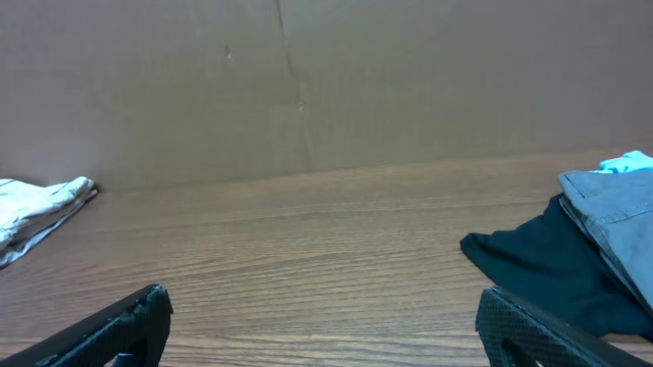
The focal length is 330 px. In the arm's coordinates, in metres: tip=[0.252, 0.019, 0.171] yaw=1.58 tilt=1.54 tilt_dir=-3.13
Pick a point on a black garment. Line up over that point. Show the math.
Black garment: at (541, 260)
Going straight down, the gripper lands: below the picture
Error right in the picture: about 0.200 m
Error up in the picture: about 0.199 m
Picture right, in the arm's axes = (cos(yaw), sin(yaw)) = (cos(1.58), sin(1.58)) = (-0.009, 1.000)
Picture up, in the arm's axes = (-sin(yaw), cos(yaw)) = (-1.000, -0.009)
Move = error right * picture right + error up * picture up = 0.200 * (-0.009, 1.000) + 0.199 * (-1.000, -0.009) = (-0.201, 0.198) m
Target = tip + move = (0.252, 0.019) + (-0.201, 0.198) = (0.051, 0.217) m
Length of the move = sqrt((-0.201)^2 + 0.198^2) = 0.282 m
Lined up already (within 0.02 m)? 0.282 >= 0.02, so no
